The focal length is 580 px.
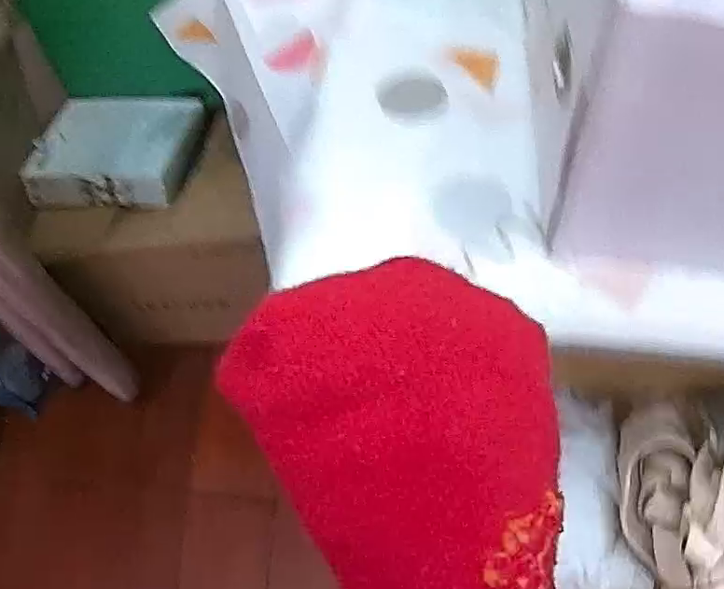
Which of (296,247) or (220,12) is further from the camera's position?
(220,12)

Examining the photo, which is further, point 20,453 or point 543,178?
point 20,453

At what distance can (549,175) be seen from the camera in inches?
8.04

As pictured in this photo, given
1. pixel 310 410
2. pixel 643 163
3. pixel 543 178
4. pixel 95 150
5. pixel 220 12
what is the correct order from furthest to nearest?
pixel 95 150
pixel 220 12
pixel 543 178
pixel 643 163
pixel 310 410

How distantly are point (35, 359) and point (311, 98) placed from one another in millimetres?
633

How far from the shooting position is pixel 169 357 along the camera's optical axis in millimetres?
751

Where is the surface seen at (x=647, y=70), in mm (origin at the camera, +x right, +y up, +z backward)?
(67, 61, -125)

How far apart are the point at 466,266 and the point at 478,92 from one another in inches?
3.92

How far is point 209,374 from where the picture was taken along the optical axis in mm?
729

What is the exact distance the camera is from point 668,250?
193 mm

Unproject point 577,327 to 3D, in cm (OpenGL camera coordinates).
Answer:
(7.7, -1.0, -19.5)

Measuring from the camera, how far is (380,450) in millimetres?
68

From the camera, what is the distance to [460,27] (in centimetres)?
28.6

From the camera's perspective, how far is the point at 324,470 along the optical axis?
70 millimetres

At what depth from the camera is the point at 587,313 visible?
0.20 m

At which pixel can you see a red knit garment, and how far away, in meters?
(409, 480), 0.068 meters

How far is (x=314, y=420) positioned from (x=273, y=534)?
0.61m

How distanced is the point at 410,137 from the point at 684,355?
0.15 metres
